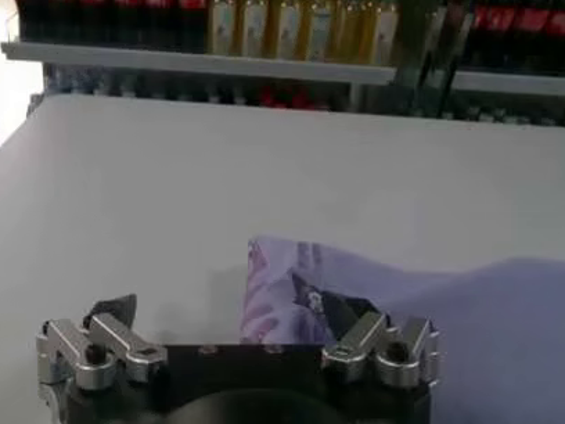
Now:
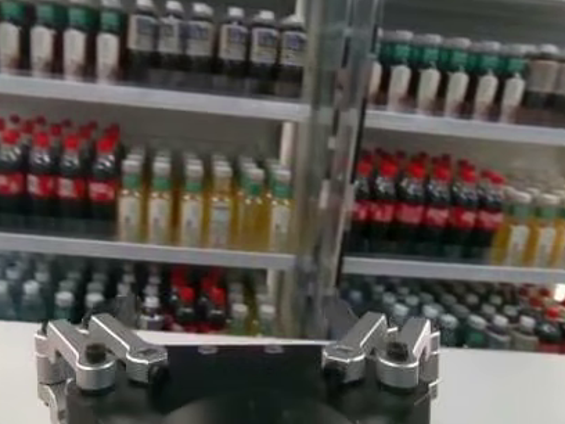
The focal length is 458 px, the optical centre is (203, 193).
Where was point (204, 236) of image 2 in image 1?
[301, 47]
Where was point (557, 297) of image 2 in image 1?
out of view
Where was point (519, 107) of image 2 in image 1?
out of view
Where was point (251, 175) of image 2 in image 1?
out of view
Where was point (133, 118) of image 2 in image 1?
out of view
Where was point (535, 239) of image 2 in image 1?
out of view
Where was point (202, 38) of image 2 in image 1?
out of view
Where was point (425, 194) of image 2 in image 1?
out of view
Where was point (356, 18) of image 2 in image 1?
out of view
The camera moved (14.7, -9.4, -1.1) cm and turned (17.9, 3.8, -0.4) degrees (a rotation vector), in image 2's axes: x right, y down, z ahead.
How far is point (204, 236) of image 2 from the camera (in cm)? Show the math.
Same point in image 1: (301, 47)
Lens distortion: small
With the camera's turn undone = (301, 47) rotated by (-17.9, -3.8, 0.4) degrees = (266, 196)
Disparity in x = 266 - 204 = 62 px
Pixels from centre = 266 - 203 = 63 px
Depth = (focal length * move right - pixels from centre * move ahead) / disparity = (458 * 14.7 - 63 * (-1.1)) / 62 = (6732.6 - (-69.3)) / 62 = 6801.9 / 62 = 109.7 cm
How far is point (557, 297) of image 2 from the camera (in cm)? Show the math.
Same point in image 1: out of view, so can't triangulate
Depth by eye ≈ 135.5 cm
